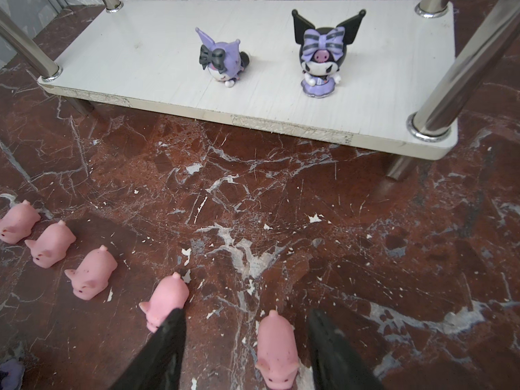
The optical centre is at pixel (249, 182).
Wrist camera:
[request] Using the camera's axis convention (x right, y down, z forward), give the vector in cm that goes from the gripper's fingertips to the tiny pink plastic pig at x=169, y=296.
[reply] -6.4, 3.9, 11.0
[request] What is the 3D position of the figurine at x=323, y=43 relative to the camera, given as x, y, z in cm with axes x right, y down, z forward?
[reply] 6.2, -10.5, 17.8
